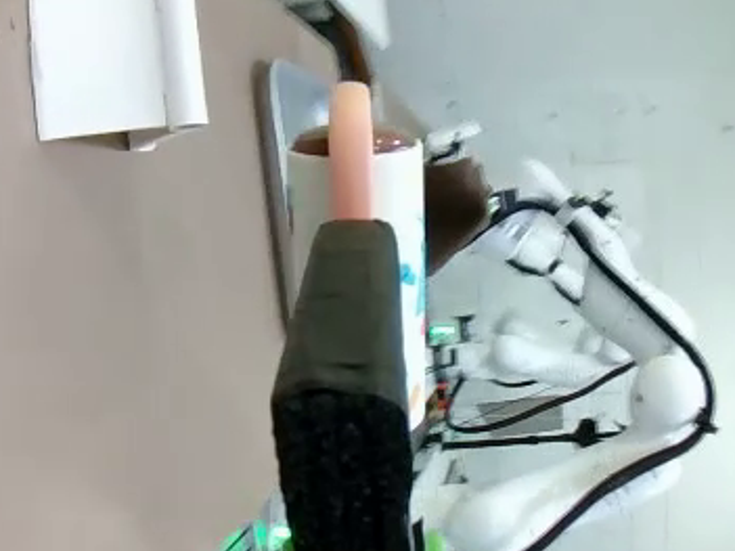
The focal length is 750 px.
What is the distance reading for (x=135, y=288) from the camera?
1.843ft

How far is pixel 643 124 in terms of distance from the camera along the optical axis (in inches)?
155.47

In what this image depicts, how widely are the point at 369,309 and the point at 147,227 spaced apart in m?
0.506

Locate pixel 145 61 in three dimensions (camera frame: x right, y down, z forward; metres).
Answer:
(-0.147, -0.147, 0.484)

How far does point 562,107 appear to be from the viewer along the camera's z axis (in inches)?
161.99

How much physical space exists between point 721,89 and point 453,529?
3541 millimetres

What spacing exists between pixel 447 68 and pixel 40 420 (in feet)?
13.605

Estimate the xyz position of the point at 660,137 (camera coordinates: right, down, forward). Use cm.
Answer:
(159.8, -79.5, 392.4)

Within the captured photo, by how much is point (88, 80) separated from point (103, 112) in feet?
0.078

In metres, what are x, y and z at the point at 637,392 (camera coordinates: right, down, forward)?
(0.408, 0.168, 1.080)

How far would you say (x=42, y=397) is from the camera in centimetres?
43.3

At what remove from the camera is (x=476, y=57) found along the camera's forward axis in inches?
167.40

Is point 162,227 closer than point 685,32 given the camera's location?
Yes

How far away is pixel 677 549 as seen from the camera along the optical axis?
12.903 feet

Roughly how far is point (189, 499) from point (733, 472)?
4001 millimetres

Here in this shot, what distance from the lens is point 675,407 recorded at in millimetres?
1035

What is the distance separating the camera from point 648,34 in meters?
3.892

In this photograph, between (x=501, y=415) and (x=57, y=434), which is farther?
(x=501, y=415)

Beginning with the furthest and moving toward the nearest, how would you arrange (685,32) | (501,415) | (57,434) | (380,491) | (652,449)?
(685,32) > (501,415) > (652,449) > (57,434) > (380,491)

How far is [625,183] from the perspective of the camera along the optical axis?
398.2cm

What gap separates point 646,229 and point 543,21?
1298 mm

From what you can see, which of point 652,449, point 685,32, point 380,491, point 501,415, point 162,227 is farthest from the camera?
point 685,32

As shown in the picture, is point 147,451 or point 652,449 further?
point 652,449
